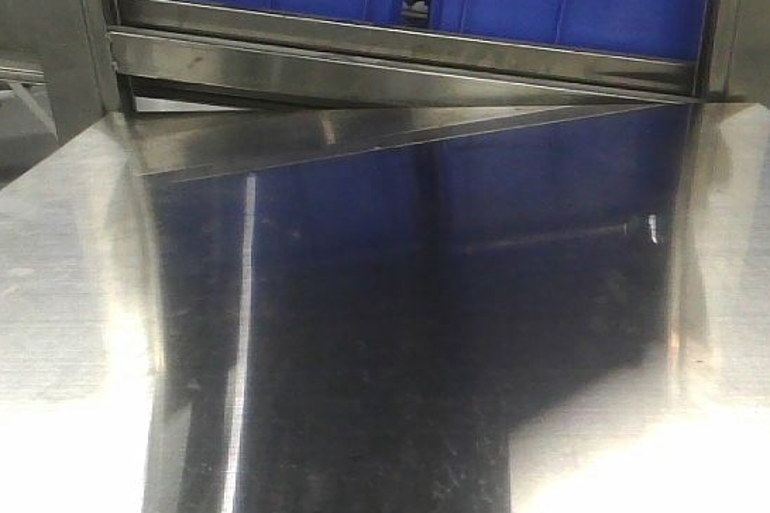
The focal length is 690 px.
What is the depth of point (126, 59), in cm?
66.0
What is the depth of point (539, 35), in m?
0.72
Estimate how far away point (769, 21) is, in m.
0.64
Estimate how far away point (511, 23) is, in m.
0.72
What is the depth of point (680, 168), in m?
0.74
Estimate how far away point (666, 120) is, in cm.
76.5
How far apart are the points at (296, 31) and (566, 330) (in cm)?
47.7
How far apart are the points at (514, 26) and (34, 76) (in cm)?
50.8
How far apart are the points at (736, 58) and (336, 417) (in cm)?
54.7
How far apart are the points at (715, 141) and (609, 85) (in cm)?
11.7
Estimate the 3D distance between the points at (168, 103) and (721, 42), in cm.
56.1
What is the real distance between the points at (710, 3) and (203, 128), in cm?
50.8
